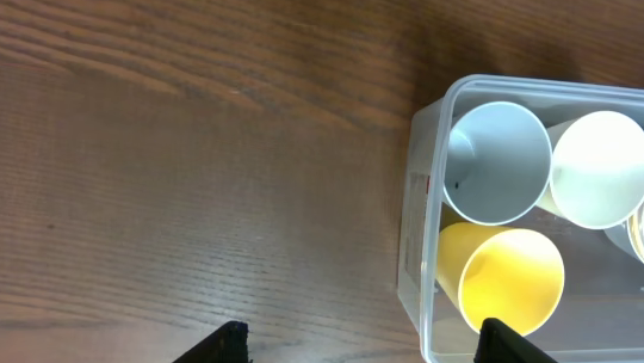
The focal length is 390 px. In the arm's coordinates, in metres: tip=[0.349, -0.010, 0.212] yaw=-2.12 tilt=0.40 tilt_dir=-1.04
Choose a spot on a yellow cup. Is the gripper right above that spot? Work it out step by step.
Yellow cup: pixel (499, 262)
Spot straight below the gripper: (300, 213)
Gap right in the picture ≈ 0.151 m
Gap up in the picture ≈ -0.036 m
Picture right, in the arm's axes = (cos(yaw), sin(yaw)) = (cos(-2.12), sin(-2.12)) = (-0.522, -0.853)
Picture up, in the arm's axes = (-sin(yaw), cos(yaw)) = (0.853, -0.522)
Move = gap right × picture right + gap up × picture up = 0.151 × (-0.522, -0.853) + (-0.036) × (0.853, -0.522) = (-0.110, -0.110) m
Goal = tip + move = (0.349, -0.010) + (-0.110, -0.110) = (0.239, -0.120) m
Length of the move = √((-0.110)² + (-0.110)²) = 0.156 m
Lined up (within 0.02 m)? 0.156 ≥ 0.02, so no
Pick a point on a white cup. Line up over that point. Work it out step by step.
White cup: pixel (499, 148)
Spot straight below the gripper: (300, 213)
Gap right in the picture ≈ 0.144 m
Gap up in the picture ≈ 0.053 m
Picture right, in the arm's axes = (cos(yaw), sin(yaw)) = (cos(-2.12), sin(-2.12)) = (-0.522, -0.853)
Picture up, in the arm's axes = (-sin(yaw), cos(yaw)) = (0.853, -0.522)
Move = gap right × picture right + gap up × picture up = 0.144 × (-0.522, -0.853) + 0.053 × (0.853, -0.522) = (-0.030, -0.150) m
Goal = tip + move = (0.349, -0.010) + (-0.030, -0.150) = (0.319, -0.160) m
Length of the move = √((-0.030)² + (-0.150)²) = 0.153 m
Already lined up (within 0.02 m)? 0.153 ≥ 0.02, so no
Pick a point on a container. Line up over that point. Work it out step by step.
Container: pixel (626, 322)
Spot straight below the gripper: (300, 213)
Gap right in the picture ≈ 0.301 m
Gap up in the picture ≈ -0.107 m
Picture right, in the arm's axes = (cos(yaw), sin(yaw)) = (cos(-2.12), sin(-2.12)) = (-0.522, -0.853)
Picture up, in the arm's axes = (-sin(yaw), cos(yaw)) = (0.853, -0.522)
Move = gap right × picture right + gap up × picture up = 0.301 × (-0.522, -0.853) + (-0.107) × (0.853, -0.522) = (-0.248, -0.201) m
Goal = tip + move = (0.349, -0.010) + (-0.248, -0.201) = (0.101, -0.211) m
Length of the move = √((-0.248)² + (-0.201)²) = 0.319 m
Already lined up (within 0.02 m)? 0.319 ≥ 0.02, so no
